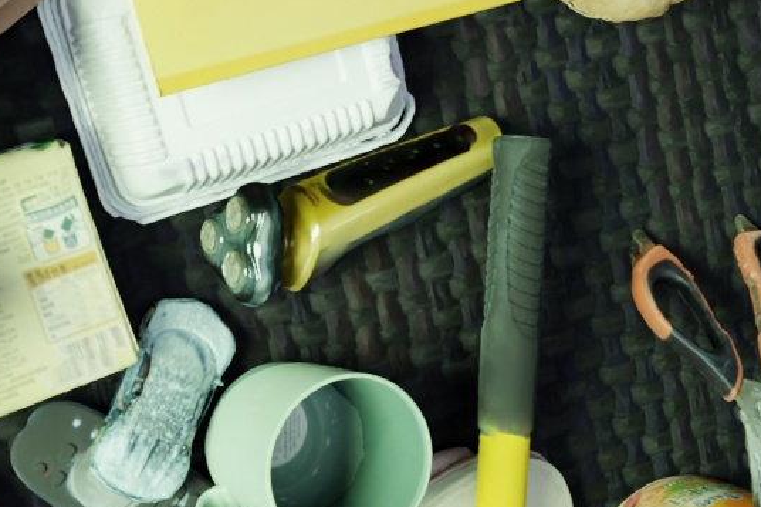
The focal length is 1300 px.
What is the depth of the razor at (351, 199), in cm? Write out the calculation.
Edges: (222, 283), (491, 118)
Physical size parallel to the image plane: about 16.2 cm
Size in the image = sqrt((491 - 222)^2 + (283 - 118)^2) = 316 px
Distance = focal length * physical size / size in the image = 1300 * 16.2 / 316 = 66.6 cm
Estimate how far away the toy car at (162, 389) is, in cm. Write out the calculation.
Edges: (206, 305), (124, 498)
Physical size parallel to the image plane: about 10.4 cm
Size in the image = sqrt((206 - 124)^2 + (498 - 305)^2) = 210 px
Distance = focal length * physical size / size in the image = 1300 * 10.4 / 210 = 64.4 cm
